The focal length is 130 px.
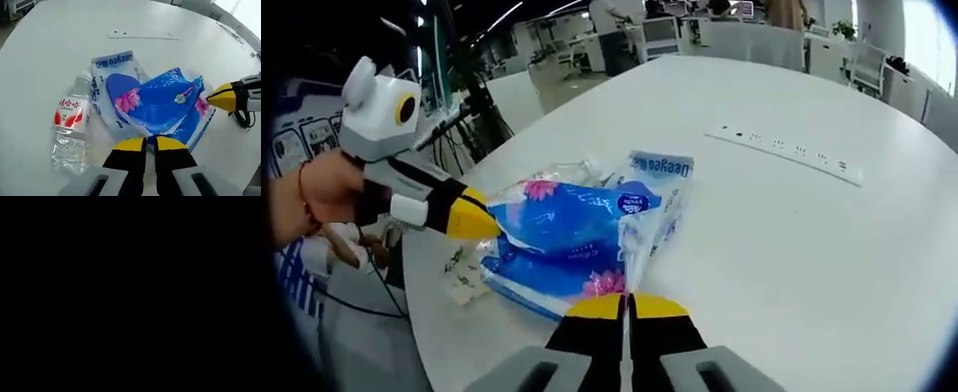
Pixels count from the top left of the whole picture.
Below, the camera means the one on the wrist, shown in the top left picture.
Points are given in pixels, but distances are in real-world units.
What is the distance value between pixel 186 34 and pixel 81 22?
483 mm

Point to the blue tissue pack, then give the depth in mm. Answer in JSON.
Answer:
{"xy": [156, 103], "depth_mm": 148}

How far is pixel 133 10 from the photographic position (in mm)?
550

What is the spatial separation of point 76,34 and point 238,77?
0.679m

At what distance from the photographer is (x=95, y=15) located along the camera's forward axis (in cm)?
44.3

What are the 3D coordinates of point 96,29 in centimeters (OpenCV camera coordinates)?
(-12.7, -23.0, 37.9)

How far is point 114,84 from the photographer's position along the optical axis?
0.837 feet

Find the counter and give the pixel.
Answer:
[40,47]

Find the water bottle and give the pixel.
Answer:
(71, 124)

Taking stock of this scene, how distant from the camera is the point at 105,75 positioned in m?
0.267

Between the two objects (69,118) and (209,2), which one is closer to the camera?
(69,118)

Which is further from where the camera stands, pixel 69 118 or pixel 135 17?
pixel 135 17

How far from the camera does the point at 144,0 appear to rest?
74.6 cm

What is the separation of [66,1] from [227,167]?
3.410 ft

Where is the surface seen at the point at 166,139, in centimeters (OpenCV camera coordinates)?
(3.1, 3.8, 10.5)

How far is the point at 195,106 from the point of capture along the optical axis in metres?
0.163

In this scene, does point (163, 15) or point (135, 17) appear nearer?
point (135, 17)

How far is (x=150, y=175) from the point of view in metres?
0.181

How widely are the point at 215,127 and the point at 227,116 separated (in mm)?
71

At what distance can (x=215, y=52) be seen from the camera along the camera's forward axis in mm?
477
